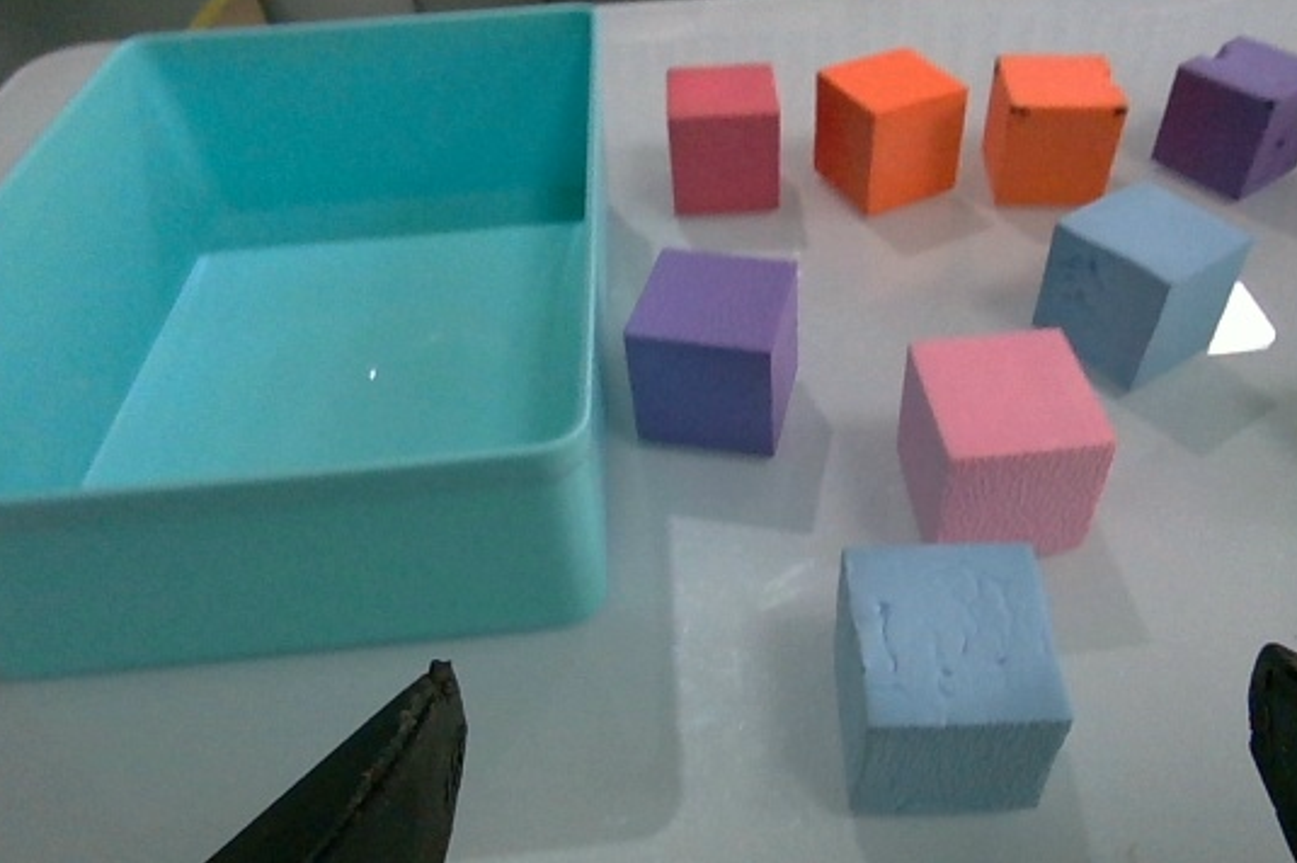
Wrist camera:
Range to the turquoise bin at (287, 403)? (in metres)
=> 0.442
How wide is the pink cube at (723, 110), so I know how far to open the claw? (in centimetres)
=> 5.7
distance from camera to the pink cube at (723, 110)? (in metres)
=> 0.499
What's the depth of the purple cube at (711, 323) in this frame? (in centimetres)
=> 37.4
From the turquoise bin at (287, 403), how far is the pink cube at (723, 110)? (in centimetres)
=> 25.8
